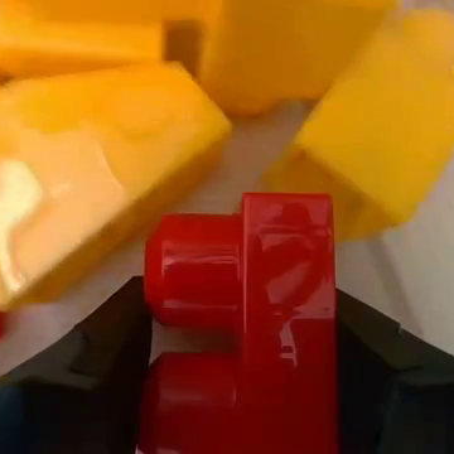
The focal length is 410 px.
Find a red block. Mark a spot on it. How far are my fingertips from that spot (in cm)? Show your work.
Where the fingertips would meet: pixel (223, 302), depth ≈ 11.0 cm
Red block: pixel (238, 266), depth ≈ 7.9 cm
Forward = object depth − fingertip depth = 7.9 − 11.0 = -3.1 cm
Right of the fingertips ≈ 0.0 cm
Down from the fingertips ≈ -1.2 cm
Distance = √(forward² + right² + down²) = √((-3.1)² + 0.0² + (-1.2)²) = 3.3 cm
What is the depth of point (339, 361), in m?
0.078
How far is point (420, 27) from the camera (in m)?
0.092
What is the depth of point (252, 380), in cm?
7.4
